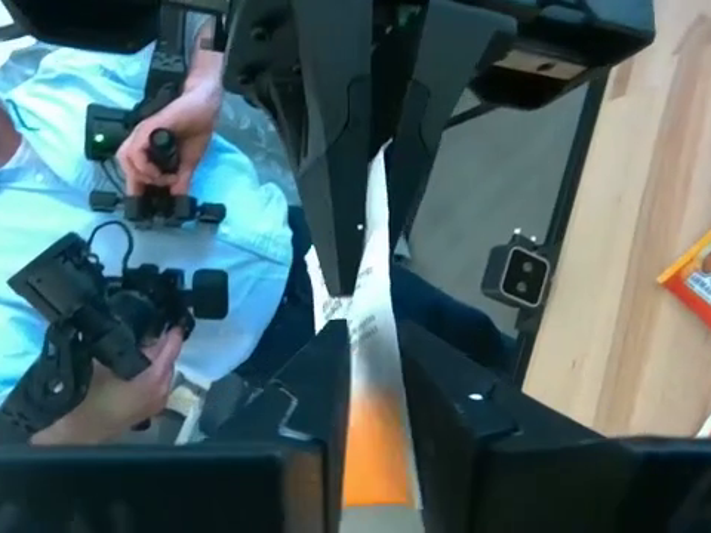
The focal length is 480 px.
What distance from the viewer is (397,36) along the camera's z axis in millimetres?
130

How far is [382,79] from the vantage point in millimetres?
134

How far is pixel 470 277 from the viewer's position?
5.733 feet

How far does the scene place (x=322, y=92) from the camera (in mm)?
114

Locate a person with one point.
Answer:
(9, 222)

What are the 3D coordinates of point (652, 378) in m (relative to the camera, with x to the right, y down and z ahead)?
(0.195, 0.074, 0.328)

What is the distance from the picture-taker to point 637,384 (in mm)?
335

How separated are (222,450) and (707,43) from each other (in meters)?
0.488

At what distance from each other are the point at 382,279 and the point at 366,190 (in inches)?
0.94

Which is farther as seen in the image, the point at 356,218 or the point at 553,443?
the point at 356,218

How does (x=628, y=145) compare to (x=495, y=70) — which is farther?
(x=628, y=145)

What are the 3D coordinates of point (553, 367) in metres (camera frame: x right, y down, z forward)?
(0.158, 0.081, 0.397)

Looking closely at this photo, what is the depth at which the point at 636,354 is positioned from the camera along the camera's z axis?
1.128 ft

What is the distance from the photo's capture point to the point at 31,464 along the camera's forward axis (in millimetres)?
33

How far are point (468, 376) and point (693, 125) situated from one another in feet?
1.288

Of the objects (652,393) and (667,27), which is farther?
(667,27)

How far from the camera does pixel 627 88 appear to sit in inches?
17.27

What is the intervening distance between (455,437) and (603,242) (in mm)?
378
